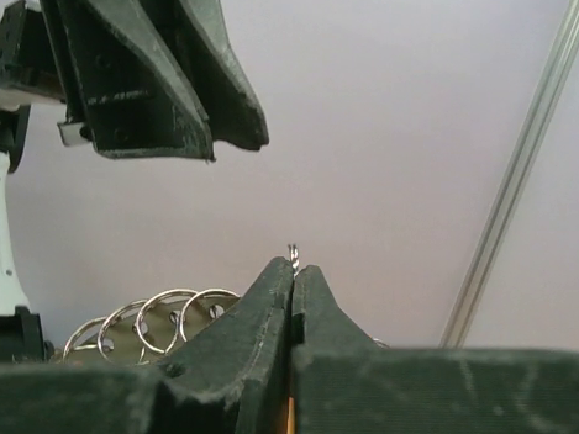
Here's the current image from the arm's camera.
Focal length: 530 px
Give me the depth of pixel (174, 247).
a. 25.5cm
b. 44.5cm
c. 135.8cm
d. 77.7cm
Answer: d
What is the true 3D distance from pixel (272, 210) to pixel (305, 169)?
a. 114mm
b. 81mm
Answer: b
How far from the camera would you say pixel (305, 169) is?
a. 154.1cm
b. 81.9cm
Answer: b
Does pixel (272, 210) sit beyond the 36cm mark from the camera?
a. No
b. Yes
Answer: b
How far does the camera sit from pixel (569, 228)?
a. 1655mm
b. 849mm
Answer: b
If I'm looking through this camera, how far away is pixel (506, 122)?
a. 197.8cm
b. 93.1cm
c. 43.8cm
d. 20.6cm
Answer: b
